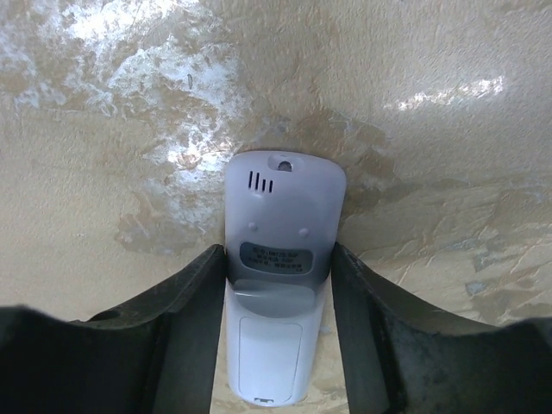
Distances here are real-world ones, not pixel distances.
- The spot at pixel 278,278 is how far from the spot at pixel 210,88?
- ~75 mm
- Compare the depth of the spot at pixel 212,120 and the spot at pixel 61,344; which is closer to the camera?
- the spot at pixel 61,344
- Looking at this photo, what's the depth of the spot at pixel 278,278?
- ~136 mm
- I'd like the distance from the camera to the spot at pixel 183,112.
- ~124 mm
